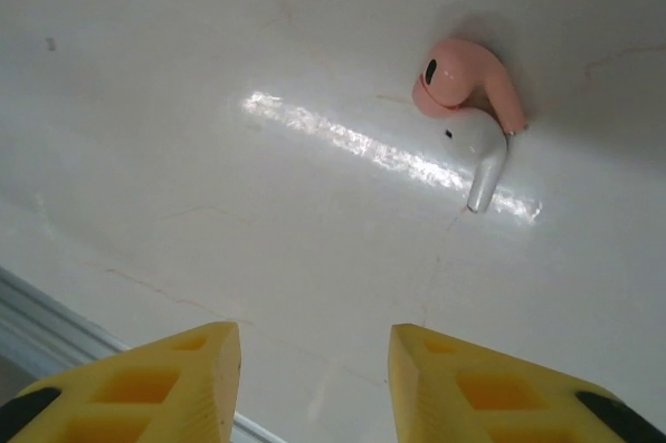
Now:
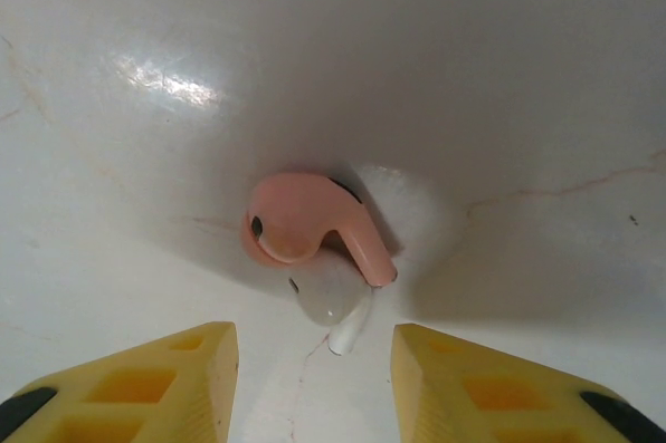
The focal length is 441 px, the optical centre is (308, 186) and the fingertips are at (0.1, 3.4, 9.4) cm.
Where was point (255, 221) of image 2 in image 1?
[430, 64]
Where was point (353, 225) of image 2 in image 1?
[496, 81]
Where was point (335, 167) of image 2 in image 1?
[489, 38]
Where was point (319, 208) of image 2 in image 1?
[472, 63]
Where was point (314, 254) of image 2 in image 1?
[465, 101]
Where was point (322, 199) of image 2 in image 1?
[476, 58]
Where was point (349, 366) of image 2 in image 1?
[484, 228]
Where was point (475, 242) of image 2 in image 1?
[592, 98]
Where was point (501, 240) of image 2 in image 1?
[613, 94]
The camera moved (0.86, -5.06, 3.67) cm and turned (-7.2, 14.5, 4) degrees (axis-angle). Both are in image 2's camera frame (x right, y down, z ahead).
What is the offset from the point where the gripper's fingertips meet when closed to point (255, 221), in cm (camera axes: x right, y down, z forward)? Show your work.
Same point in image 1: (430, 64)
Lens distortion: small
Without the rotation = (430, 64) rotated by (7.2, -14.5, -4) degrees = (307, 3)
Shift in y = 3 - 221 = -218 px
Pixels from centre = 3 - 186 = -183 px
Depth = (focal length * move down - pixels from centre * move ahead) / shift = (441 * (-5.06) - (-183) * 3.67) / (-218) = (-2231.46 - (-671.61)) / (-218) = -1559.85 / (-218) = 7.2 cm
Right of the camera = (x - centre x) * depth / focal length = (255 - 308) * 7.2 / 441 = -0.9 cm
Down from the camera = (y - centre y) * depth / focal length = (221 - 186) * 7.2 / 441 = 0.6 cm
Offset = (right, down, depth) - fingertips = (-0.9, 0.6, 7.2) - (0.1, 3.4, 9.4) = (-1.0, -2.8, -2.2) cm
Between the fingers? no
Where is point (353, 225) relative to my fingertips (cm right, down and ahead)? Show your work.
Same point in image 1: (496, 81)
Lens distortion: small
Without the rotation = (496, 81) rotated by (7.2, -14.5, -4) degrees = (370, 21)
Shift in y = 21 - 225 = -204 px
Pixels from centre = 21 - 186 = -165 px
Depth = (focal length * move down - pixels from centre * move ahead) / shift = (441 * (-5.06) - (-165) * 3.67) / (-204) = (-2231.46 - (-605.55)) / (-204) = -1625.91 / (-204) = 8.0 cm
Right of the camera = (x - centre x) * depth / focal length = (353 - 308) * 8.0 / 441 = 0.8 cm
Down from the camera = (y - centre y) * depth / focal length = (225 - 186) * 8.0 / 441 = 0.7 cm
Offset = (right, down, depth) - fingertips = (0.8, 0.7, 8.0) - (0.1, 3.4, 9.4) = (0.7, -2.7, -1.4) cm
Between the fingers? no
